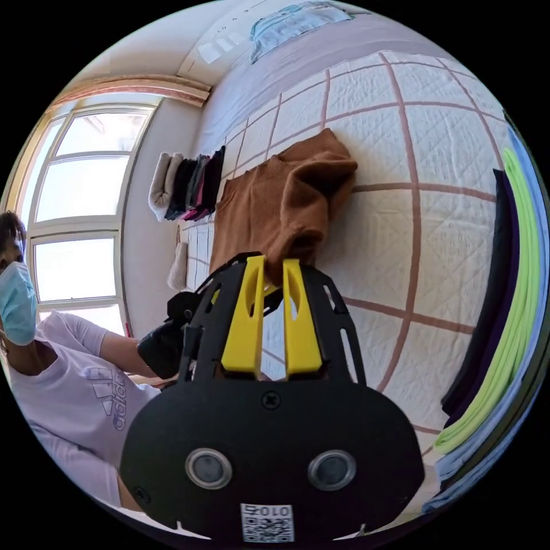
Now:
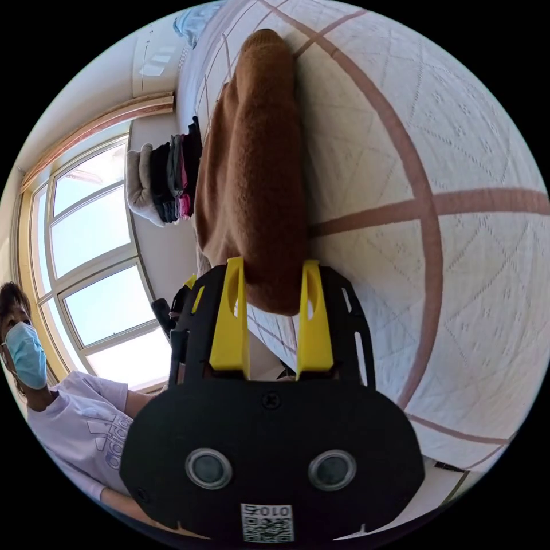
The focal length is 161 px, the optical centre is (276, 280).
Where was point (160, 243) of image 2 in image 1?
[143, 227]
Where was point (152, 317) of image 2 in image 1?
[110, 293]
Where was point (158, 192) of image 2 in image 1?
[177, 202]
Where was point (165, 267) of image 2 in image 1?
[140, 250]
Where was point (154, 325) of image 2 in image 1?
[110, 301]
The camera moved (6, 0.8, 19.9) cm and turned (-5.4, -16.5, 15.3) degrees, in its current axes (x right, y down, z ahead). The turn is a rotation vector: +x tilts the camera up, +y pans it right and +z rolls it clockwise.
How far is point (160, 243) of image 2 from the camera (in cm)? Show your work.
Match in image 1: (143, 227)
Lens distortion: too large to triangulate
Estimated depth ~ 101.7 cm
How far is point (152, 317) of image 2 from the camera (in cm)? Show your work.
Match in image 1: (110, 293)
Lens distortion: too large to triangulate
Estimated depth ~ 140.1 cm
